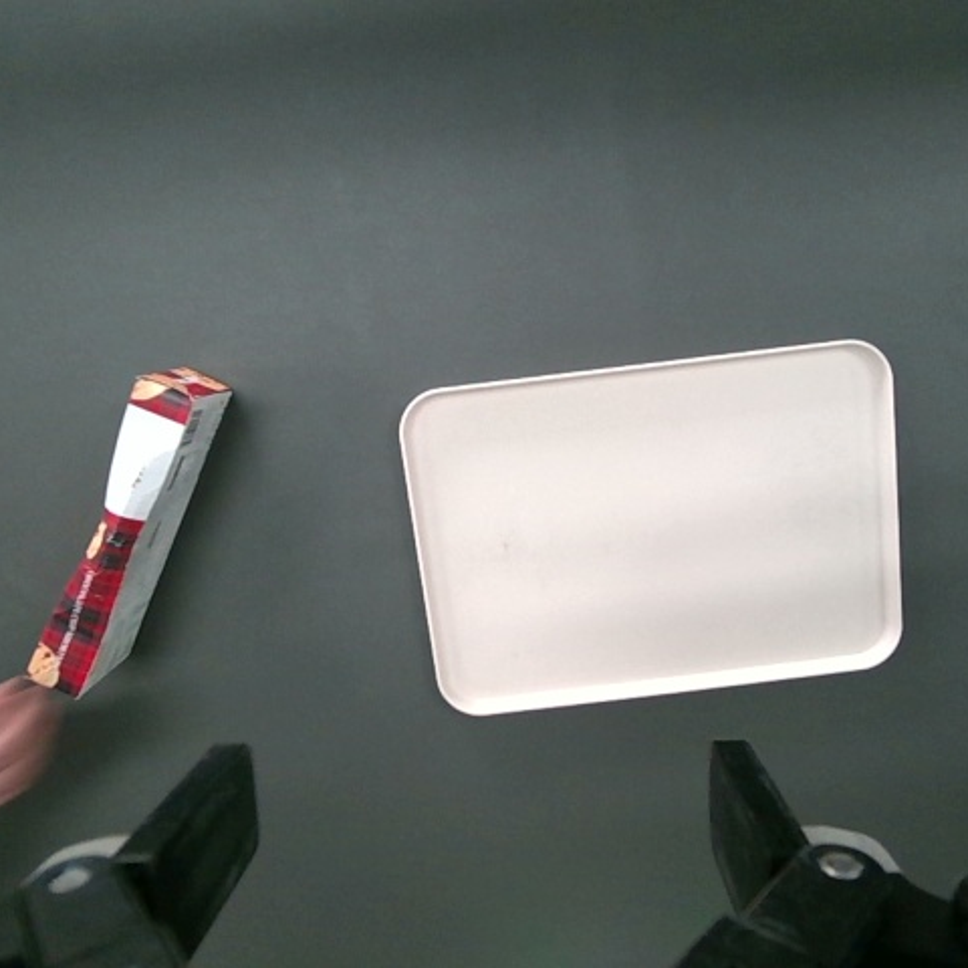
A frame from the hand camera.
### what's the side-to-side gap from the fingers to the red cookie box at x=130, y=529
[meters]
0.232 to the left

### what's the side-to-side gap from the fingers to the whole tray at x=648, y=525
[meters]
0.096 to the right

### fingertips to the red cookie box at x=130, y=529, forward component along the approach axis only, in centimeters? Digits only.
31.2

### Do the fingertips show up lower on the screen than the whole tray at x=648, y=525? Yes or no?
Yes

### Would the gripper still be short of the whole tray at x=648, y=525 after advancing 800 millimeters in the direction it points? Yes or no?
No

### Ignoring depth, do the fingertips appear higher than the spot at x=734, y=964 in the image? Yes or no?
Yes

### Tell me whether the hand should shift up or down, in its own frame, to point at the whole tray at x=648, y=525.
down

